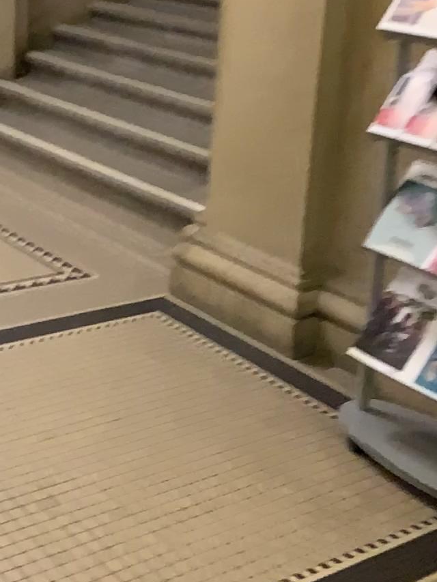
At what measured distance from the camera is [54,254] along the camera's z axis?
4.57 m

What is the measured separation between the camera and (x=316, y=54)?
141 inches

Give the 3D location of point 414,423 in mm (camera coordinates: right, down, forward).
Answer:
(553, 373, 3195)

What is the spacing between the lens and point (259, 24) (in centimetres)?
376

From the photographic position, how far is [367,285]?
346cm

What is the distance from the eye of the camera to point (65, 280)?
4.31m

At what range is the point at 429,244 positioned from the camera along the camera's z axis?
2.92 metres

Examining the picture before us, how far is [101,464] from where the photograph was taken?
3013 millimetres

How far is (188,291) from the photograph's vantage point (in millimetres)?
4209

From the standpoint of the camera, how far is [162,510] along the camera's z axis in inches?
111
